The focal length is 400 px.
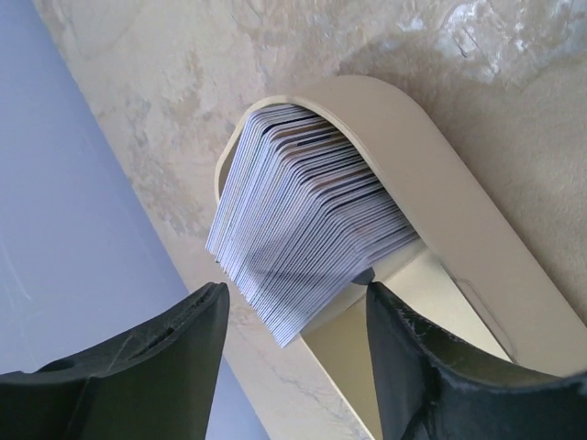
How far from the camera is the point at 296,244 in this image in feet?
0.408

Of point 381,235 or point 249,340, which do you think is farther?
point 249,340

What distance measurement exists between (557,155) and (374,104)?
56 millimetres

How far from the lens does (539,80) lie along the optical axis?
106 millimetres

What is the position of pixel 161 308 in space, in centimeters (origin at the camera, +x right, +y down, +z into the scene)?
(-14.7, 10.0, 45.1)

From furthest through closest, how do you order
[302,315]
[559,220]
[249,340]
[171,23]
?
1. [249,340]
2. [171,23]
3. [302,315]
4. [559,220]

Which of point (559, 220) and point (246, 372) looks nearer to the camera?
point (559, 220)

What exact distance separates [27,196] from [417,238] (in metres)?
0.403

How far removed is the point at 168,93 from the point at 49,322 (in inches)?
10.71

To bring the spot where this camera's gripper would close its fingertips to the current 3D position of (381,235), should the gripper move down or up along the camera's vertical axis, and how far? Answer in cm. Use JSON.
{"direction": "up", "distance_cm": 2.2}

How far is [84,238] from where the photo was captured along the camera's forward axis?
1.358 feet

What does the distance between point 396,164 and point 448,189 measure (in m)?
0.020

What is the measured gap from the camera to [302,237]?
12.1cm

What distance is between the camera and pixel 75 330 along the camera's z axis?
40.3 centimetres

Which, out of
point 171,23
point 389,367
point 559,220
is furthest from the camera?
point 171,23

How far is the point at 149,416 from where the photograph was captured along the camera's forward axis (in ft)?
0.244

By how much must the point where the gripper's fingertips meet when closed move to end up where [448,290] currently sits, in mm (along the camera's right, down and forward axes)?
(62, 2, 10)

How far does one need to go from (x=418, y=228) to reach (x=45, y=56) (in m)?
0.445

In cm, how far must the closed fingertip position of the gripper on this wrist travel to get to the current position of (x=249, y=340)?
23.0

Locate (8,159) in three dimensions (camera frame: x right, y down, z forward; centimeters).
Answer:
(-26.7, -5.6, 38.4)

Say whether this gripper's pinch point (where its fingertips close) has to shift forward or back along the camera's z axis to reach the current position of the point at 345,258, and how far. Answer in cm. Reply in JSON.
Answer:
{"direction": "back", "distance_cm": 3.7}

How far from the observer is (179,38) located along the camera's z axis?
8.77 inches

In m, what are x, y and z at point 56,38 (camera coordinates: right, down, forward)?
(-0.207, -0.159, 0.357)

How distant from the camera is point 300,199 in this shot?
11.2 cm

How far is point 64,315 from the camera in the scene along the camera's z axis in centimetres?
39.8

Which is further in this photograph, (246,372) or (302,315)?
(246,372)

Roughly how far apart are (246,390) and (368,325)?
350mm
